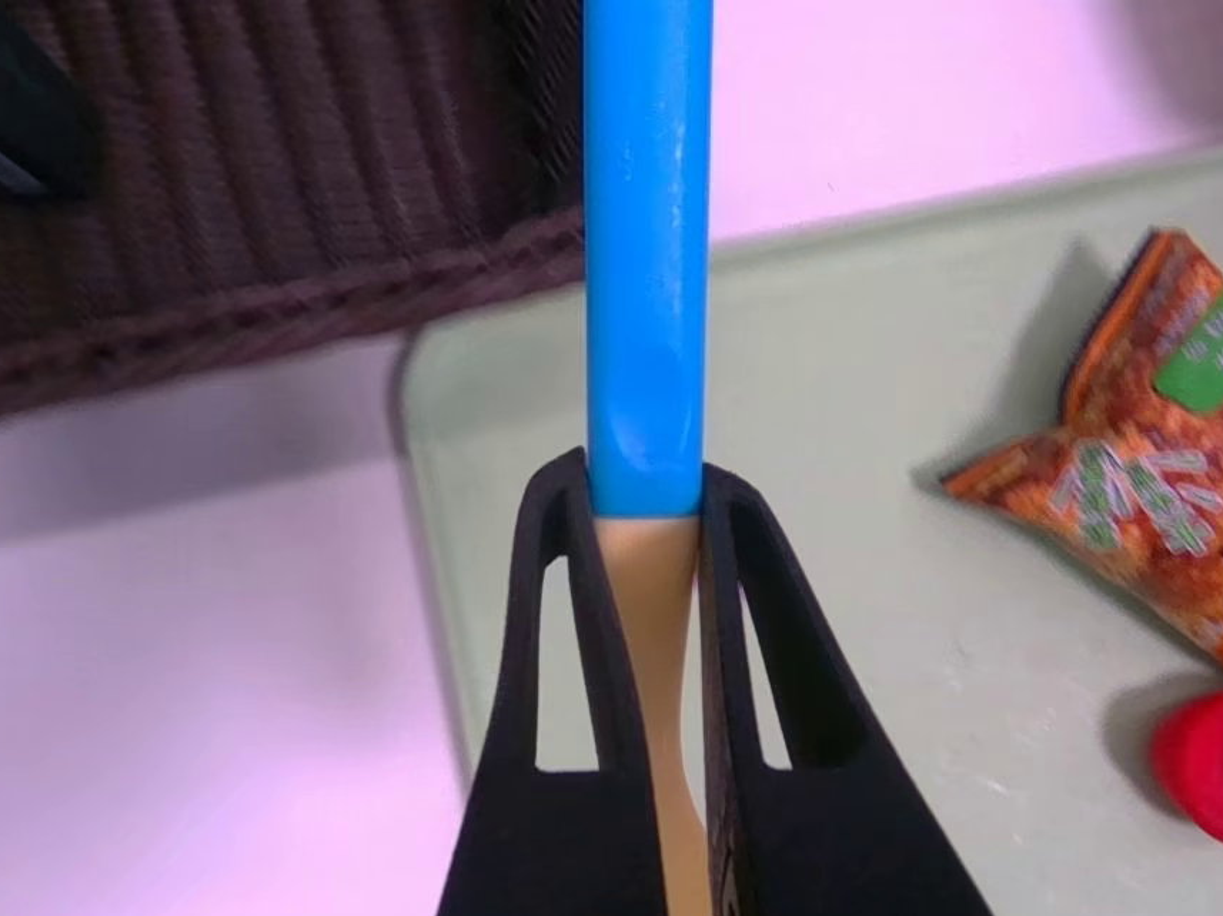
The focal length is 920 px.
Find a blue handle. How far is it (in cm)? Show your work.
Location: (637, 304)
Opposite edges: (587, 258), (707, 258)
Apparent span = 707 - 587 = 120 px
Actual span ~ 1.3 cm
Distance from the camera = focal length * actual span / apparent span = 920 * 1.3 / 120 = 10.0 cm
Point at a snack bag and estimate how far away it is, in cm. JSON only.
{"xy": [1213, 480], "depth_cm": 24.6}
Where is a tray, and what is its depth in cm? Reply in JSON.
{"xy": [896, 326], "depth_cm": 30.2}
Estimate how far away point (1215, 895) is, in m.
0.28
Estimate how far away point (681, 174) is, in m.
0.10
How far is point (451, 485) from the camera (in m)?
0.30
